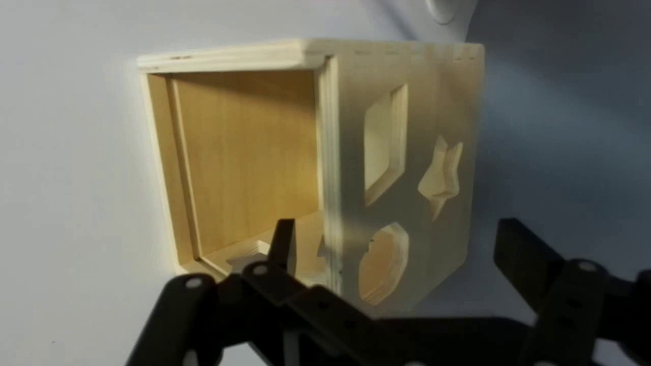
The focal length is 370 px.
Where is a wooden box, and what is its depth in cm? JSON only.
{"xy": [286, 149], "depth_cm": 29.0}
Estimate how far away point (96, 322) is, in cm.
21.6
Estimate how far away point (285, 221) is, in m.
0.152
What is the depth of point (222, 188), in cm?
25.5
